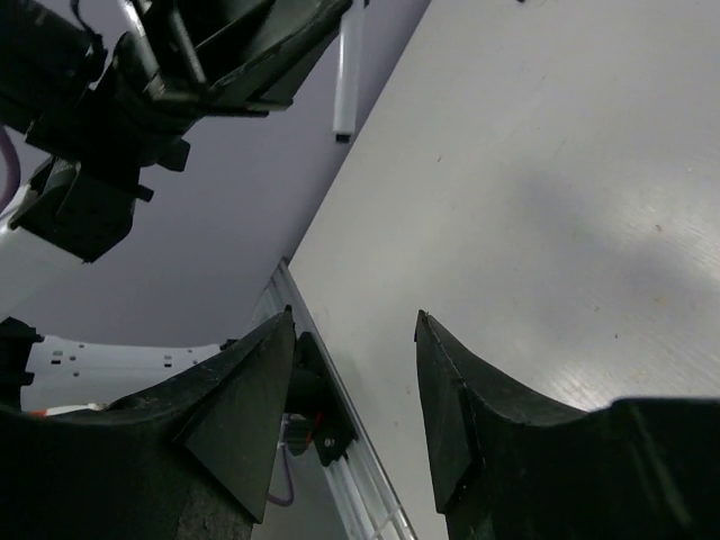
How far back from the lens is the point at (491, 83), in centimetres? 51.3 cm from the camera.
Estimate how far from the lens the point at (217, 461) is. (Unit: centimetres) About 7.7 cm from the camera.
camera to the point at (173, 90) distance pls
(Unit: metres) Around 0.209 m.
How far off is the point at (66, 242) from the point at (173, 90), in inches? Roughly 6.7 in in a straight line.
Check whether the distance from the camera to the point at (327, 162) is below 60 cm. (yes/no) no
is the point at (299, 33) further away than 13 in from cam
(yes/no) no
